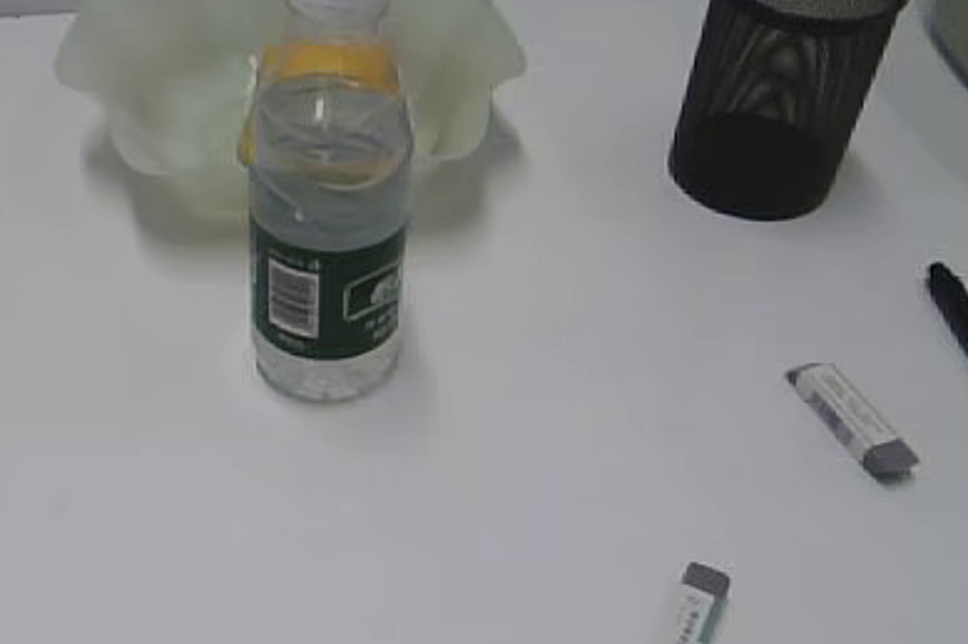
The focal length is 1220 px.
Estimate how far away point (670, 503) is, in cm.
45.4
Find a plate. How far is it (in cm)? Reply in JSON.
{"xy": [123, 63], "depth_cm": 57.5}
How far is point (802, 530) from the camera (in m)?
0.45
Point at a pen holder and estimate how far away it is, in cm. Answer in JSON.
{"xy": [782, 75], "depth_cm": 51.8}
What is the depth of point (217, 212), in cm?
54.6
